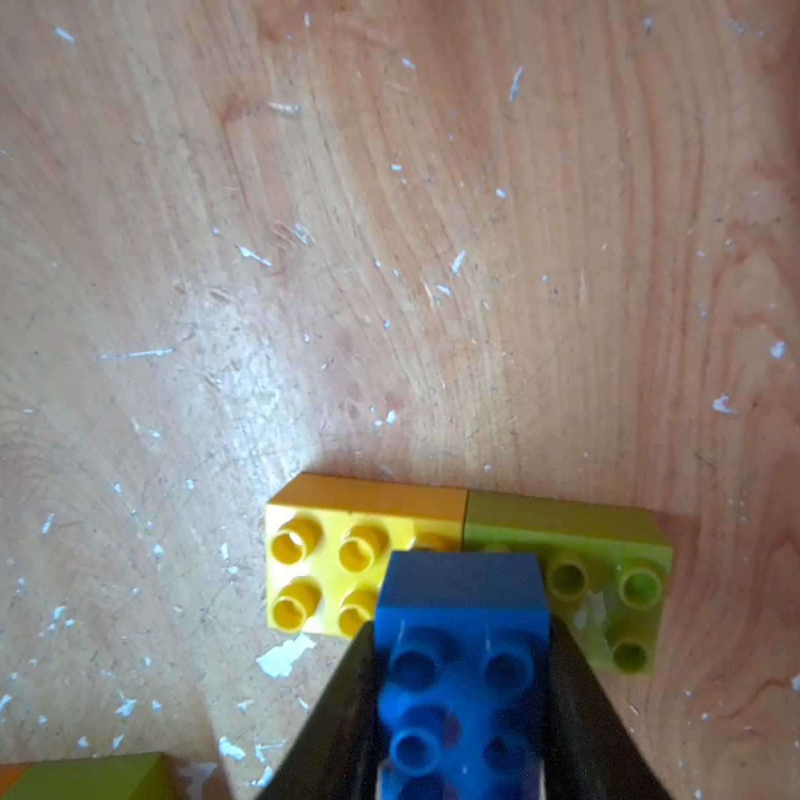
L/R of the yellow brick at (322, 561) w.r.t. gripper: left
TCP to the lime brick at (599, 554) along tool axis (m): 0.016
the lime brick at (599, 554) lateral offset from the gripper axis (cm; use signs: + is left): -3.1
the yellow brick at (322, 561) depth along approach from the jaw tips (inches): 0.7
